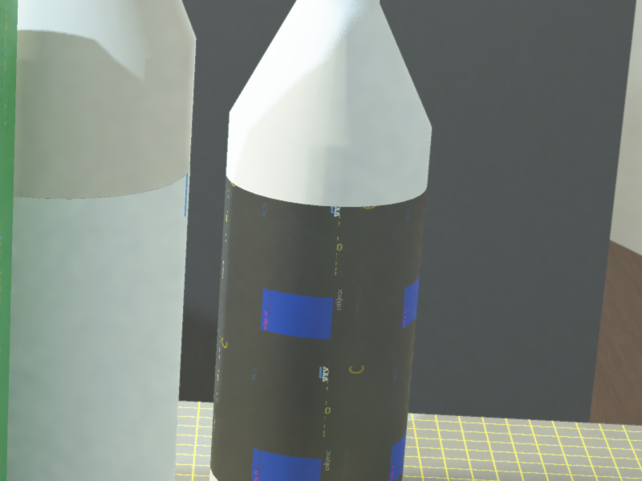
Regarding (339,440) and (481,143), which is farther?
(481,143)

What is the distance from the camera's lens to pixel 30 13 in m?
0.53

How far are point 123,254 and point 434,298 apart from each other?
0.60m

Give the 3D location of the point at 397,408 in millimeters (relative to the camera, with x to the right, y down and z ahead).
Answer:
(26, 56, 694)

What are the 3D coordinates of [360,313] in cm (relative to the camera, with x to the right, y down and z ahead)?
(1.3, 2.3, 67.0)

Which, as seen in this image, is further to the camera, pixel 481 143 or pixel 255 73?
pixel 481 143

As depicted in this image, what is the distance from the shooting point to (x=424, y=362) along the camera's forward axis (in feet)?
3.77

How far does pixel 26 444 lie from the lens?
0.56m

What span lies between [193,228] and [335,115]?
1.567 feet

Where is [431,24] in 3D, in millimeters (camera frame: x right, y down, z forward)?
(58, -114, 1094)

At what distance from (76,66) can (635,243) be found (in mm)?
3649

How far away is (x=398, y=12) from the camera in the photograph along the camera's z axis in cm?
109.1

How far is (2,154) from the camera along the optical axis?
19.55 inches

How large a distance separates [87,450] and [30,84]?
0.10 meters

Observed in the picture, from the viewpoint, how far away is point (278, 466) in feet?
2.25

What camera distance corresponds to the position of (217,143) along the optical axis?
111.0 cm

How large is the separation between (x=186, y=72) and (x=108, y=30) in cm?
3.1

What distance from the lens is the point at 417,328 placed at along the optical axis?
1143 millimetres

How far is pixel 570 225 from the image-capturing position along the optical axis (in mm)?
1128

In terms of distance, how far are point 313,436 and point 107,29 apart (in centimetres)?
19.8
